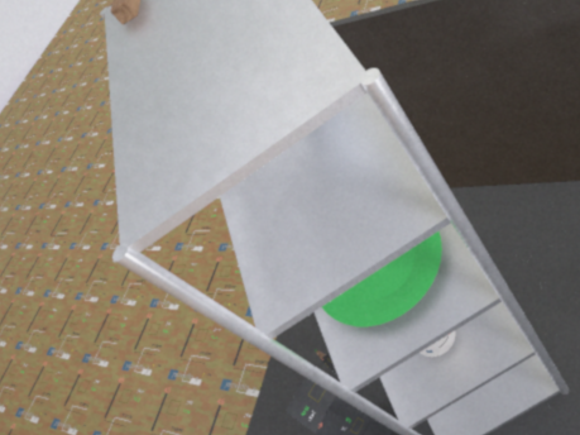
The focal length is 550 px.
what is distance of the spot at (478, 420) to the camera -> The spot at (478, 420) sits about 82.9 cm away.
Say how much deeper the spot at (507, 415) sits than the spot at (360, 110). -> 23.1 cm behind.
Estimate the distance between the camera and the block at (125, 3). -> 58.8 cm.
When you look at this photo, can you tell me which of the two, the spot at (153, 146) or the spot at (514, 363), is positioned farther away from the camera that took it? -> The spot at (514, 363) is further away.
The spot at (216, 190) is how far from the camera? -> 36.6 cm.
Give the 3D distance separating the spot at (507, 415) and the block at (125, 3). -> The distance is about 75.3 cm.
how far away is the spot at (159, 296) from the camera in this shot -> It's about 237.4 cm away.
